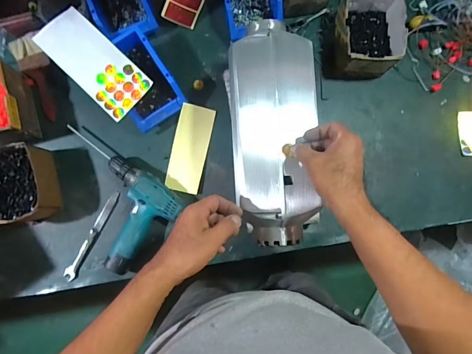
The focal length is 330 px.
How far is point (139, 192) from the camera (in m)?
0.66
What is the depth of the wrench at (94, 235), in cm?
70.4
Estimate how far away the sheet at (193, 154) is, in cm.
70.1
